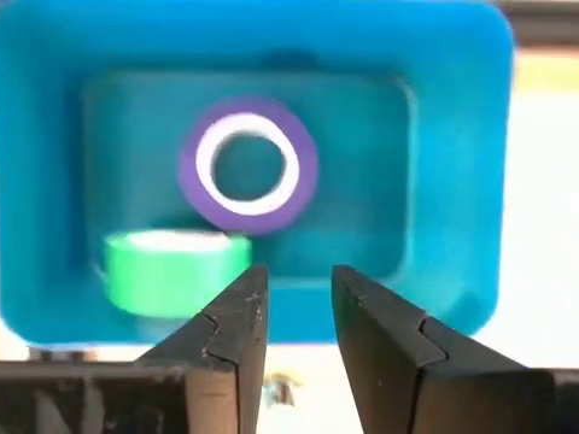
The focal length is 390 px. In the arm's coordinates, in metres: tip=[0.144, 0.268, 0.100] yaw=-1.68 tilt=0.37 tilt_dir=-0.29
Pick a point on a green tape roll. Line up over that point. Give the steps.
Green tape roll: pixel (175, 271)
Spot straight below the gripper: (271, 259)
Gap right in the image ≈ -0.041 m
Gap up in the image ≈ 0.001 m
Image right, in the arm's axes = (cos(yaw), sin(yaw)) = (cos(-1.68), sin(-1.68)) = (-0.109, -0.994)
Image up, in the arm's axes = (-sin(yaw), cos(yaw)) = (0.994, -0.109)
Move = gap right · image right + gap up · image up = -0.041 · (-0.109, -0.994) + 0.001 · (0.994, -0.109) = (0.005, 0.041) m
Target = tip + move = (0.144, 0.268) + (0.005, 0.041) = (0.149, 0.309) m
Length of the move = √(0.005² + 0.041²) = 0.041 m
Lined up to begin with (within 0.02 m)? 0.041 ≥ 0.02, so no
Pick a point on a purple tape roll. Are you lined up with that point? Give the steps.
Purple tape roll: pixel (246, 165)
Spot straight below the gripper: (271, 259)
Gap right in the image ≈ -0.014 m
Gap up in the image ≈ 0.050 m
Image right, in the arm's axes = (cos(yaw), sin(yaw)) = (cos(-1.68), sin(-1.68)) = (-0.109, -0.994)
Image up, in the arm's axes = (-sin(yaw), cos(yaw)) = (0.994, -0.109)
Move = gap right · image right + gap up · image up = -0.014 · (-0.109, -0.994) + 0.050 · (0.994, -0.109) = (0.051, 0.008) m
Target = tip + move = (0.144, 0.268) + (0.051, 0.008) = (0.195, 0.276) m
Length of the move = √(0.051² + 0.008²) = 0.052 m
Lined up (within 0.02 m)? 0.052 ≥ 0.02, so no
